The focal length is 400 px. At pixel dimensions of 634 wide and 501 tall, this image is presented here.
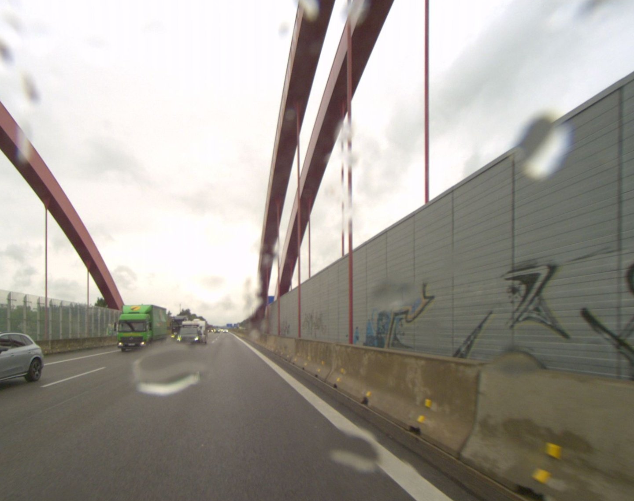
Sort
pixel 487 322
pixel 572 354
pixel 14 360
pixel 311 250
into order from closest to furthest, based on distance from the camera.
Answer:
pixel 572 354 → pixel 487 322 → pixel 14 360 → pixel 311 250

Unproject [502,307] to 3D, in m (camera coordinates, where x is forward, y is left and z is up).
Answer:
(8.48, -3.36, -1.16)

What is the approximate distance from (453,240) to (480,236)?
108 cm

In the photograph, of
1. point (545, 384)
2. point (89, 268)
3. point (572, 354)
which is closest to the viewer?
point (572, 354)

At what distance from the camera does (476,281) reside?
937cm

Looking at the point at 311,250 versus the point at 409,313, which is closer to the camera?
the point at 409,313

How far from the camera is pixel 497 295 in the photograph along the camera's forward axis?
8.65 metres

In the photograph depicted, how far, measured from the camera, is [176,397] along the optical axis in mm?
8732

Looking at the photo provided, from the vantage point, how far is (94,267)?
1598 inches

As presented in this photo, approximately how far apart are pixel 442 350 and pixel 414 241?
3.33 metres

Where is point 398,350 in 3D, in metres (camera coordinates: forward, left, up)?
(12.78, -2.36, -3.10)

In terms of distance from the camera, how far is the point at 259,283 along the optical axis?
157ft

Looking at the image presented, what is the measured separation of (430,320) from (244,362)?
949cm

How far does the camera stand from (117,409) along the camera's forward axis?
7.13m

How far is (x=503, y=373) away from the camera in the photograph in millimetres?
8224

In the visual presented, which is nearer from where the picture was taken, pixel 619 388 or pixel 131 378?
pixel 619 388

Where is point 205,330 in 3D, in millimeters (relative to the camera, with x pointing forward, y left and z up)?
(37347, 10966, -7607)

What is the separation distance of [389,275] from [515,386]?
625 cm

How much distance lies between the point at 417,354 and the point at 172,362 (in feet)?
37.9

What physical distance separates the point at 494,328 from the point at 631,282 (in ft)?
8.84

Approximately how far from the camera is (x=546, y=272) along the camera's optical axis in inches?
294

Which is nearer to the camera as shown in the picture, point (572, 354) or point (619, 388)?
point (619, 388)

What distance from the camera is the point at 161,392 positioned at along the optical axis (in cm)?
940
